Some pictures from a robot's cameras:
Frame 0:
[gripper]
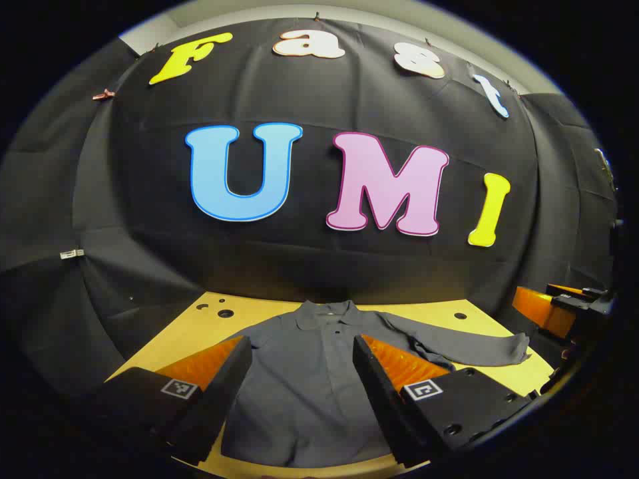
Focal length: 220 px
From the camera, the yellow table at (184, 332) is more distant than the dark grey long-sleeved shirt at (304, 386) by 0.108 m.
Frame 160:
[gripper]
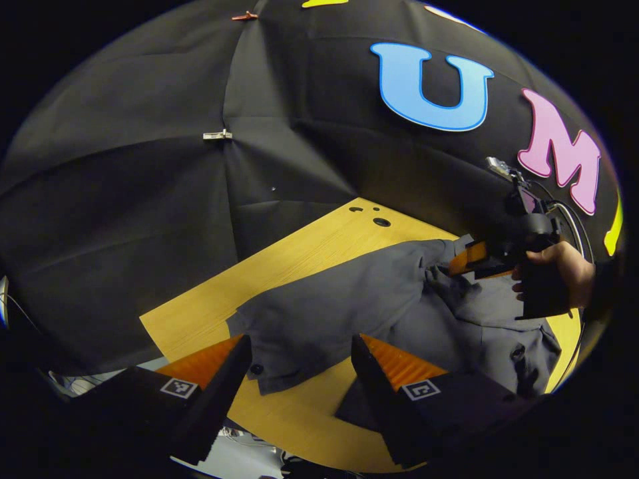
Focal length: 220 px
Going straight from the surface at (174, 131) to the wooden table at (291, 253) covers 0.543 m.
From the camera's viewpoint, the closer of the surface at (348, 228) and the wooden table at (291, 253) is the wooden table at (291, 253).
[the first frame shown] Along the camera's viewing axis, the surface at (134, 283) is 0.555 m out.
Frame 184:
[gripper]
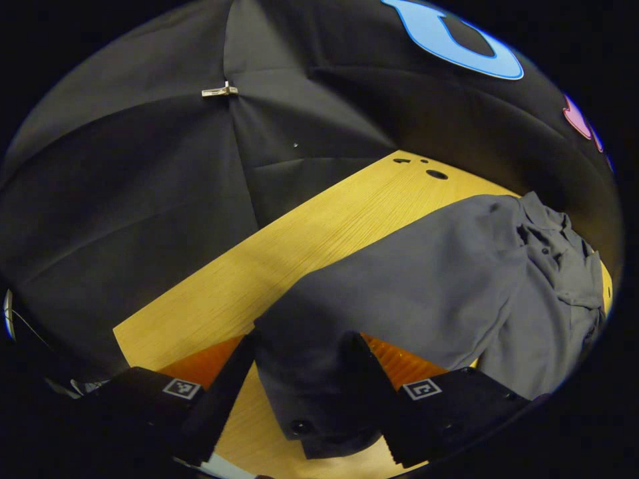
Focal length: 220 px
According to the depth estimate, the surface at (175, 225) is 0.474 m from the camera.
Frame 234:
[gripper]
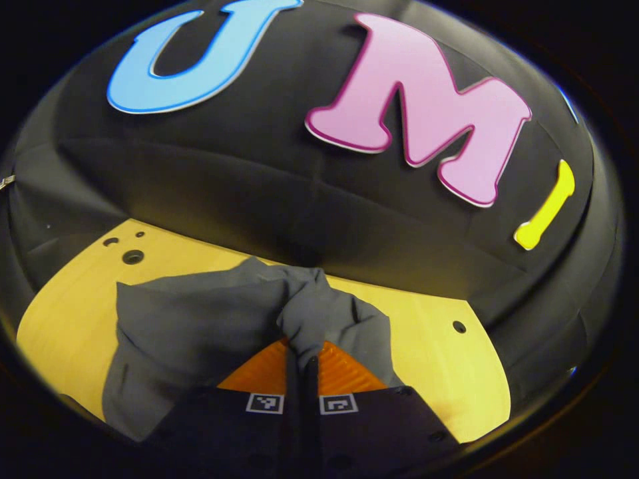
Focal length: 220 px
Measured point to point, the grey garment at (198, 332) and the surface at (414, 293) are 0.518 m apart.
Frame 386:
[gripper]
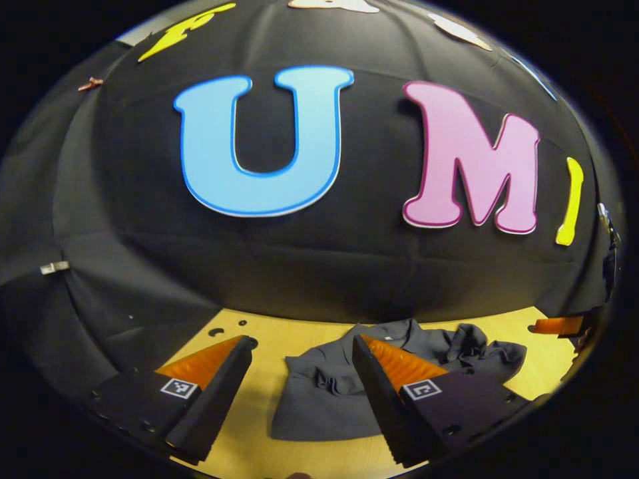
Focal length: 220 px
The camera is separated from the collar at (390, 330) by 0.460 m.
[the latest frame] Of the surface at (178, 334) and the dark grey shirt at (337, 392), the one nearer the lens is the dark grey shirt at (337, 392).
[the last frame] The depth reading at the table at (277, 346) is 0.422 m.
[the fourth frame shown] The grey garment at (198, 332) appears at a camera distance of 0.216 m.
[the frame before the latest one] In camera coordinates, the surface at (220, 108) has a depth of 0.220 m.
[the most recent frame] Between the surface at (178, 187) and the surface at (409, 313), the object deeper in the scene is the surface at (409, 313).
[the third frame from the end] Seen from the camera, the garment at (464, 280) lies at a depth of 0.177 m.
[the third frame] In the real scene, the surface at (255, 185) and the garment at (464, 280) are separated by 0.545 m, point to point.
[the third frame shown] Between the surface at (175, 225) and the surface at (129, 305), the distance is 0.339 m.
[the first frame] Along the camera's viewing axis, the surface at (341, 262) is 0.644 m out.
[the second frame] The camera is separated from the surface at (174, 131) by 0.444 m.
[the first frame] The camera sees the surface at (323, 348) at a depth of 0.472 m.
